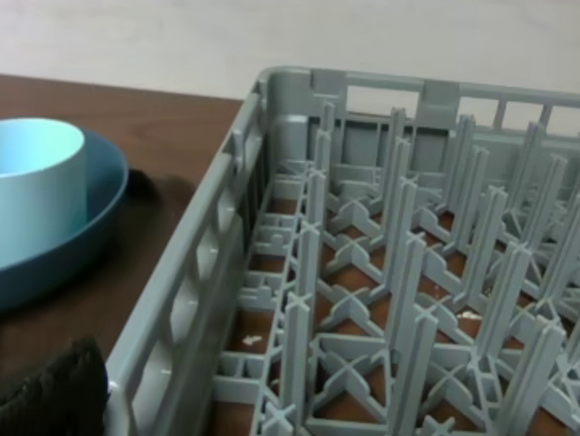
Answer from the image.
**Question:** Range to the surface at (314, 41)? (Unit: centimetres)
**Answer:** 55.9 cm.

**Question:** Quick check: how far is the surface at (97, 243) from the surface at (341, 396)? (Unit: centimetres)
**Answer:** 18.0 cm.

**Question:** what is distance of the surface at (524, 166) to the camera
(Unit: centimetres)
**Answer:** 40.9 cm.

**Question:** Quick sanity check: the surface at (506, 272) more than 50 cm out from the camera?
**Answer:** No.

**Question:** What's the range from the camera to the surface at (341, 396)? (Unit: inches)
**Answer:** 10.9 in.

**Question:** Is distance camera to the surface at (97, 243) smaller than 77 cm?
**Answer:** Yes.

